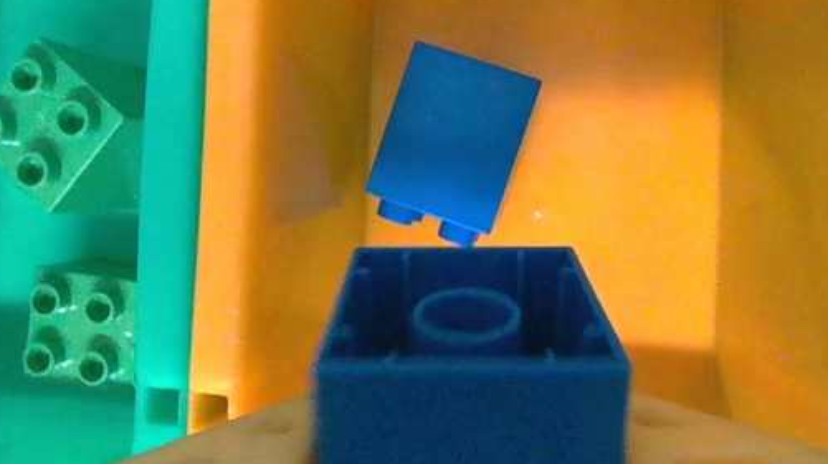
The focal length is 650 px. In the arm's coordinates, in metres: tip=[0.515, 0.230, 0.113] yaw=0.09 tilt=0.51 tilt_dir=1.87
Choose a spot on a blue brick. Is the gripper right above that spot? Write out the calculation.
Blue brick: at (471, 415)
Going straight down, the gripper lands at: (464, 420)
Error right in the picture ~ 0.004 m
Error up in the picture ~ 0.011 m
Picture right, in the arm's axes = (cos(yaw), sin(yaw)) = (cos(0.09), sin(0.09)) = (0.996, 0.090)
Picture up, in the arm's axes = (-sin(yaw), cos(yaw)) = (-0.090, 0.996)
Move = error right * picture right + error up * picture up = 0.004 * (0.996, 0.090) + 0.011 * (-0.090, 0.996) = (0.003, 0.011) m
New position = tip + move = (0.515, 0.230) + (0.003, 0.011) = (0.518, 0.241) m
Length of the move = sqrt(0.003**2 + 0.011**2) = 0.011 m
Lined up (within 0.02 m)? 0.011 < 0.02, so yes
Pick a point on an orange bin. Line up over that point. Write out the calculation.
Orange bin: at (782, 109)
Going straight down, the gripper lands at: (464, 420)
Error right in the picture ~ 0.064 m
Error up in the picture ~ 0.051 m
Picture right, in the arm's axes = (cos(yaw), sin(yaw)) = (cos(0.09), sin(0.09)) = (0.996, 0.090)
Picture up, in the arm's axes = (-sin(yaw), cos(yaw)) = (-0.090, 0.996)
Move = error right * picture right + error up * picture up = 0.064 * (0.996, 0.090) + 0.051 * (-0.090, 0.996) = (0.059, 0.057) m
New position = tip + move = (0.515, 0.230) + (0.059, 0.057) = (0.574, 0.287) m
Length of the move = sqrt(0.059**2 + 0.057**2) = 0.082 m
Lined up before the move (within 0.02 m)? 0.082 >= 0.02, so no
